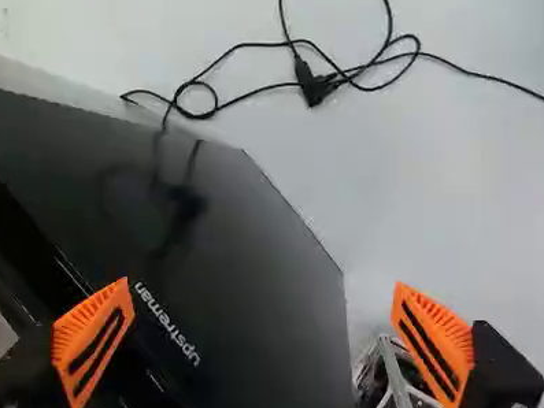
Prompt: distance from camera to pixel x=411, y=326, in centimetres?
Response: 15.8

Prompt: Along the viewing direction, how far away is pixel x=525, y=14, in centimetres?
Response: 83.0

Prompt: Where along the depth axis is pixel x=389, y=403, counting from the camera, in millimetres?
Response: 628

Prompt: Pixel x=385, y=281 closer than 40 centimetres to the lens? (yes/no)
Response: no

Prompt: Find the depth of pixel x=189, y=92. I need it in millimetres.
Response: 991

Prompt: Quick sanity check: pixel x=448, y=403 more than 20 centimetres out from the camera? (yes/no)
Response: no

